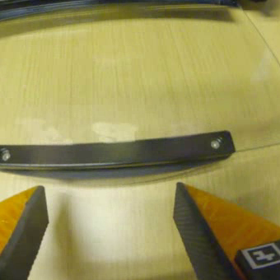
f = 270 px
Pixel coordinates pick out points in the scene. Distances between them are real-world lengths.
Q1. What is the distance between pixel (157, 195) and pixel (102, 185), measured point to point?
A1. about 3.6 centimetres

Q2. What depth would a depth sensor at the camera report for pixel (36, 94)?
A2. about 20.5 centimetres

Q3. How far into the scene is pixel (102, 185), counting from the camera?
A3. about 17.5 centimetres

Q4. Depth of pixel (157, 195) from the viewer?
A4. about 17.2 centimetres

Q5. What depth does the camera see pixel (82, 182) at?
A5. about 17.6 centimetres

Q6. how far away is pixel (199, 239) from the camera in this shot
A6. about 10.8 centimetres

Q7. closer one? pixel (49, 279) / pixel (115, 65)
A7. pixel (49, 279)

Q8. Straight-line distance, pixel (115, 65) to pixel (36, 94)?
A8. about 7.2 centimetres

